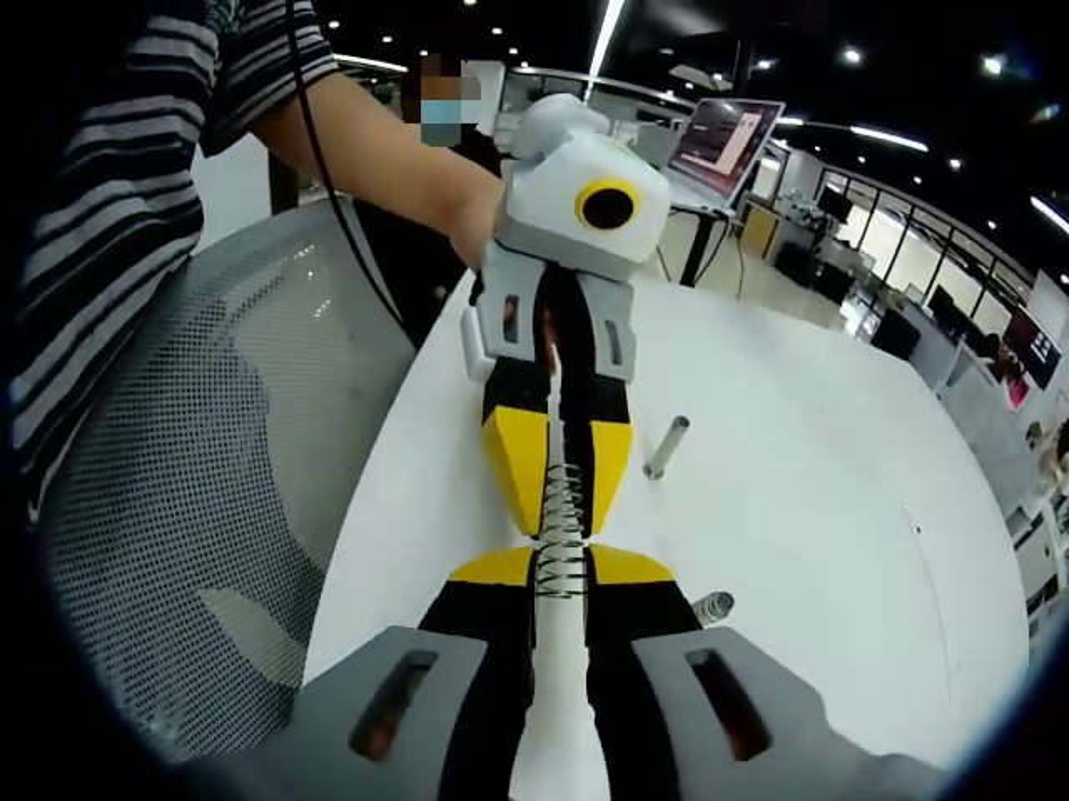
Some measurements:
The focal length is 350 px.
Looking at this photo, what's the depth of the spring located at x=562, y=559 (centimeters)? 11.6 centimeters
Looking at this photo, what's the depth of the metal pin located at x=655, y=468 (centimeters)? 25.4 centimeters
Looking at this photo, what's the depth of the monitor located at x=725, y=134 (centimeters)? 49.2 centimeters
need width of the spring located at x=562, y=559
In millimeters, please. 15 millimeters
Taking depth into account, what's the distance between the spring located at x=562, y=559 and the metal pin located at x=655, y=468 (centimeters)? 15.8 centimeters
